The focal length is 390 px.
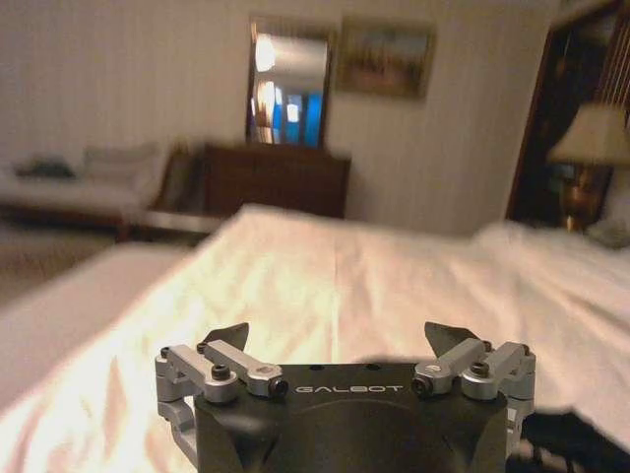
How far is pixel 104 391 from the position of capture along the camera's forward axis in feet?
1.58

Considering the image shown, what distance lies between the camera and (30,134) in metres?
3.28

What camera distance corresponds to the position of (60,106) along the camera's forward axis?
10.610 feet

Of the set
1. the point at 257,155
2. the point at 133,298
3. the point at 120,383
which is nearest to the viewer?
the point at 120,383

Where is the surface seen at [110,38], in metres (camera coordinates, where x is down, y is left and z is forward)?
(-1.635, 1.670, 3.120)

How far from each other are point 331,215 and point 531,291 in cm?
217.1

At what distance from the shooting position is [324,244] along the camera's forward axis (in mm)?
1261

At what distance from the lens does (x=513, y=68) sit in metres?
3.24

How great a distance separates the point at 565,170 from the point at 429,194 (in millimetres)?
1051

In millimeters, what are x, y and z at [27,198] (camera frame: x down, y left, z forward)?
(-302, 2090, 2773)

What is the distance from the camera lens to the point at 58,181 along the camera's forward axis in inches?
121.42

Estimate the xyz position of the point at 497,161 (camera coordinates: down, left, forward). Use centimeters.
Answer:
(-70.5, -160.8, 342.6)

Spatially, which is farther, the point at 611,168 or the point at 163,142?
the point at 163,142

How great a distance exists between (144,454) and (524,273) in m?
1.25

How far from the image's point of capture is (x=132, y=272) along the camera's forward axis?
4.431 feet

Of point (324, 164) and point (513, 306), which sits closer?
point (513, 306)

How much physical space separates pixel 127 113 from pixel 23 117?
34.34 inches

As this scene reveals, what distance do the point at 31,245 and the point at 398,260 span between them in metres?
2.70

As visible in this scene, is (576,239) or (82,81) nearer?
(576,239)

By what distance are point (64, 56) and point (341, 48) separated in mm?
2263

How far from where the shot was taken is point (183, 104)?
3.27 meters

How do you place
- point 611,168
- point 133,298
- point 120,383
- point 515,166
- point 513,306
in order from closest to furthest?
1. point 120,383
2. point 513,306
3. point 133,298
4. point 611,168
5. point 515,166

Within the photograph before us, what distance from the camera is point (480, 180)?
347.0 cm
